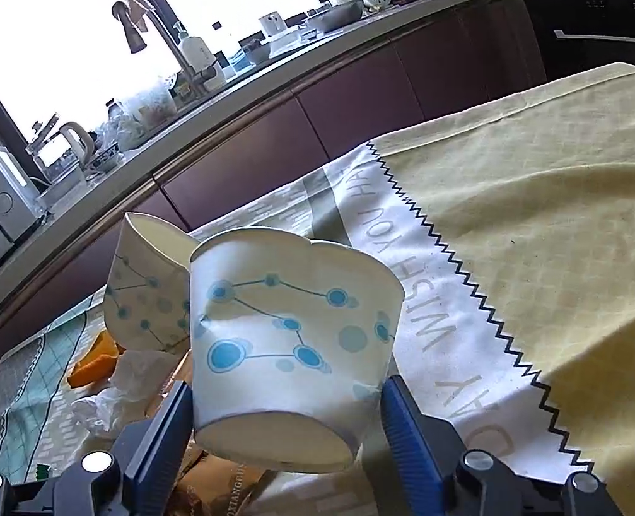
Operator: Measure the spot at pixel (367, 176) to the spot at pixel (407, 145), straight line. I need it in millimeters. Roughly is fine. Return JSON.
Robot: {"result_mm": 60}
Operator: The spot at pixel (367, 176) vs the spot at pixel (321, 408), which is nearer the lens? Return JSON.
Robot: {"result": "spot at pixel (321, 408)"}
Operator: Give me the direct distance from the spot at pixel (287, 19) to the spot at pixel (99, 416). I need it in millimeters. Roughly is fine. Return JSON.
Robot: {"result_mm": 1530}
Operator: By what amount is the spot at pixel (217, 36) deeper than the spot at pixel (407, 145) in millimeters? Roughly is fine. Return JSON.
Robot: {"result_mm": 794}
Operator: At what distance from the camera does the spot at pixel (287, 19) appear in millimeters? Roughly is fine. Return JSON.
Robot: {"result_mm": 1316}
Operator: how far away is the spot at pixel (99, 416) from the camera in this shot
I need it in millimeters. Roughly is fine. Return JSON.
Robot: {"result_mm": 196}
